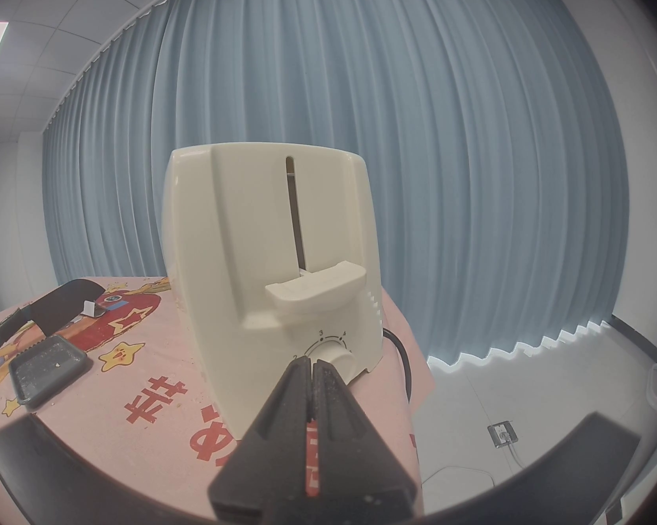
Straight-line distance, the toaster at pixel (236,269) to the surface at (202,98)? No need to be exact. 123 cm
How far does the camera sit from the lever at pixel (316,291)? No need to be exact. 8 cm
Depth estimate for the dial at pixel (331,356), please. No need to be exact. 10 cm
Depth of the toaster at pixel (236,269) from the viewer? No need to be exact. 8 cm
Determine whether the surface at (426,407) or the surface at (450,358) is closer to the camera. The surface at (426,407)
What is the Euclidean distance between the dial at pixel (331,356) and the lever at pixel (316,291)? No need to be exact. 4 cm
